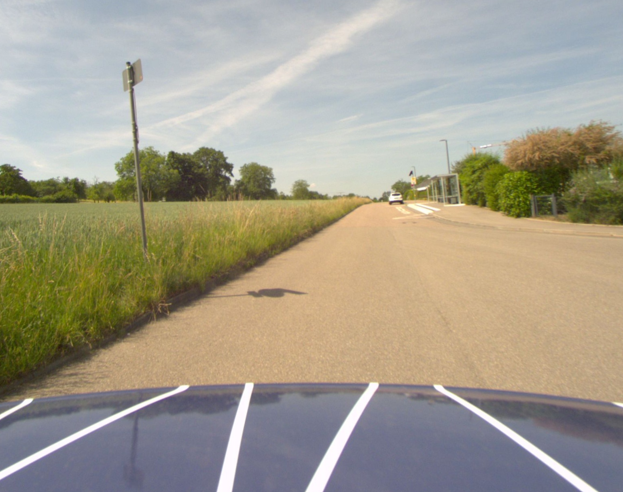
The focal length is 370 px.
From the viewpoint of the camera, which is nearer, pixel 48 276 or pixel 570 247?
pixel 48 276

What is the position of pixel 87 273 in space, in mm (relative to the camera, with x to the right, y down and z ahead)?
(-2938, 383, 4458)

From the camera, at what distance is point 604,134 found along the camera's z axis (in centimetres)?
1855

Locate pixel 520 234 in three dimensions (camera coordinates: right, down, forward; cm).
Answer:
(818, -57, 1664)

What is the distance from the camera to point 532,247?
41.6 feet

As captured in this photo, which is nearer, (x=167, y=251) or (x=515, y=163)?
(x=167, y=251)

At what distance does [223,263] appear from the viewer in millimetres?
7206

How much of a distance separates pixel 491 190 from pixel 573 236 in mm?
8699

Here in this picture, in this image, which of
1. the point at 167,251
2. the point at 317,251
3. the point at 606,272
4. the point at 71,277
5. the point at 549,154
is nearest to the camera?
the point at 71,277

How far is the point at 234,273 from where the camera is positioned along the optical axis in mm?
7428

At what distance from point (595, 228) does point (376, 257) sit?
448 inches

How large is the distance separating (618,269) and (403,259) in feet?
13.6

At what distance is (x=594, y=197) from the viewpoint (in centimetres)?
1730

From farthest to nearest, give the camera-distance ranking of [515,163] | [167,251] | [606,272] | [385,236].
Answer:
[515,163] > [385,236] > [606,272] > [167,251]

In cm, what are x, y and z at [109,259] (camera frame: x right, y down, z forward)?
(-301, 22, 508)

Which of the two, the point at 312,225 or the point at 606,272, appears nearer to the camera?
the point at 606,272

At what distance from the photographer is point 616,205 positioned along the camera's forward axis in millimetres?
16744

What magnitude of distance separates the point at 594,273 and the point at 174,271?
27.3 ft

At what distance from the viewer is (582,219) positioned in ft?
57.7

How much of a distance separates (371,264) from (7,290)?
25.1 ft

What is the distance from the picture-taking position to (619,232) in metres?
15.6

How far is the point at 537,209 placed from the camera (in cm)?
1996

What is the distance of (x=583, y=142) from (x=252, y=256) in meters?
17.7
